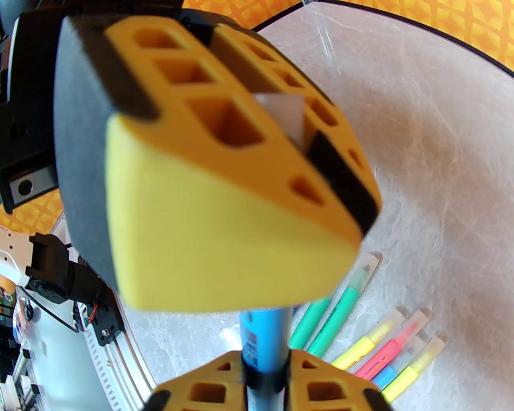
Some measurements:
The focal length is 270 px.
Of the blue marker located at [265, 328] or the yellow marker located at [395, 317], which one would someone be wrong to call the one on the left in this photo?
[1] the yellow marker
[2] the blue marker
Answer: 1
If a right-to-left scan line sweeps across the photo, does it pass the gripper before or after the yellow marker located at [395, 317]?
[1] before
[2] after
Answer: 2
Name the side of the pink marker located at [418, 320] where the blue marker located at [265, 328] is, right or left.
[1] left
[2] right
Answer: 1
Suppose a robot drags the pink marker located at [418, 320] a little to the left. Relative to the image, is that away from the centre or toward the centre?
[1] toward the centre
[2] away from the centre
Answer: 1
